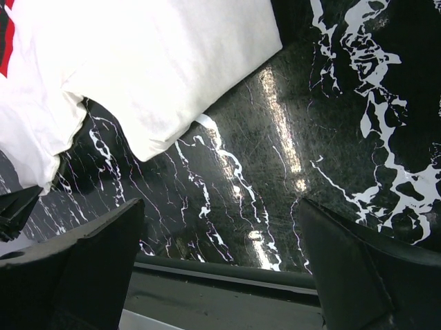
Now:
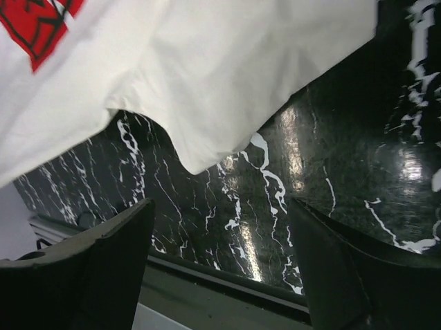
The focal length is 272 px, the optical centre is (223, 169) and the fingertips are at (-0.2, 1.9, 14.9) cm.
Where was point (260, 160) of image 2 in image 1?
[214, 141]
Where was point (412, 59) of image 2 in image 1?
[314, 16]
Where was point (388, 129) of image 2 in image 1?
[311, 85]
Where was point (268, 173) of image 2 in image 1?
[223, 152]
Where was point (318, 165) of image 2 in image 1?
[262, 135]
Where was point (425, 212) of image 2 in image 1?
[363, 160]
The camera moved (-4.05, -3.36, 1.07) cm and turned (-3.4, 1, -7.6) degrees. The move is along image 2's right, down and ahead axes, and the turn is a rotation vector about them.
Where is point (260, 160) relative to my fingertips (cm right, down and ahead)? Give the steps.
Same point in image 1: (214, 141)
Lens distortion: small
Corrected for the turn = (214, 141) rotated by (3.4, -1, 7.6) degrees = (214, 123)
Disparity in x = 214 − 260 = -46 px
Pixels from centre = 214 − 223 = -9 px
Depth = (focal length × move right − pixels from centre × move ahead) ÷ disparity = (272 × (-4.05) − (-9) × 1.07) ÷ (-46) = (-1101.6 − (-9.63)) ÷ (-46) = -1091.97 ÷ (-46) = 23.7 cm
Right of the camera = (x − centre x) × depth ÷ focal length = (260 − 223) × 23.7 ÷ 272 = 3.2 cm
Down from the camera = (y − centre y) × depth ÷ focal length = (160 − 169) × 23.7 ÷ 272 = -0.8 cm
Offset = (right, down, depth) − fingertips = (3.2, -0.8, 23.7) − (-0.2, 1.9, 14.9) = (3.4, -2.7, 8.8) cm
Between the fingers? no
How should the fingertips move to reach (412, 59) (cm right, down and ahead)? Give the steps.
Same point in image 1: (314, 16)
Lens distortion: small
Corrected for the turn = (314, 16) rotated by (3.4, -1, 7.6) degrees = (333, 9)
Disparity in x = 333 − 412 = -79 px
Pixels from centre = 333 − 223 = 110 px
Depth = (focal length × move right − pixels from centre × move ahead) ÷ disparity = (272 × (-4.05) − 110 × 1.07) ÷ (-79) = (-1101.6 − 117.7) ÷ (-79) = -1219.3 ÷ (-79) = 15.4 cm
Right of the camera ≈ 10.9 cm
Down from the camera ≈ -6.3 cm
Offset = (right, down, depth) − fingertips = (10.9, -6.3, 15.4) − (-0.2, 1.9, 14.9) = (11.1, -8.2, 0.5) cm
Between the fingers? no
